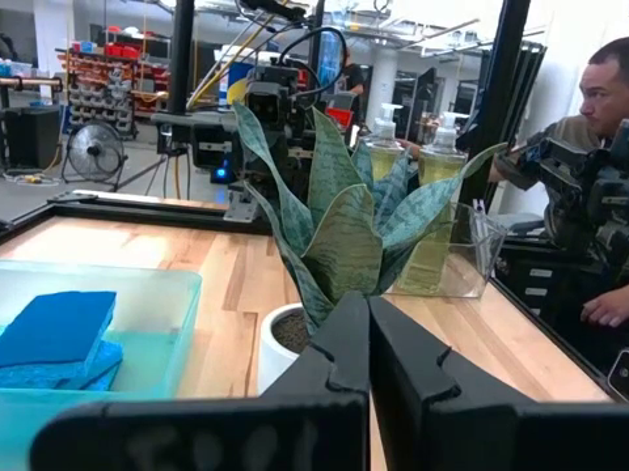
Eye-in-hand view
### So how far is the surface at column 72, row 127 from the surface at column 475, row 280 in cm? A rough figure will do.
~387 centimeters

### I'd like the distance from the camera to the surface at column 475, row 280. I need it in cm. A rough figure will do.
~51 centimeters

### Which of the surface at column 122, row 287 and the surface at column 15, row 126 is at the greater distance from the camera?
The surface at column 15, row 126

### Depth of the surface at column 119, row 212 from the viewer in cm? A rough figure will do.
~59 centimeters

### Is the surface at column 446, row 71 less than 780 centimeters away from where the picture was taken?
Yep

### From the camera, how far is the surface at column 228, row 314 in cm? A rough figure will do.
~39 centimeters

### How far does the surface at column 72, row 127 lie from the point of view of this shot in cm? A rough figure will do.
~356 centimeters

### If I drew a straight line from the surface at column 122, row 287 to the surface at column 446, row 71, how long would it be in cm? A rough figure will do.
~368 centimeters

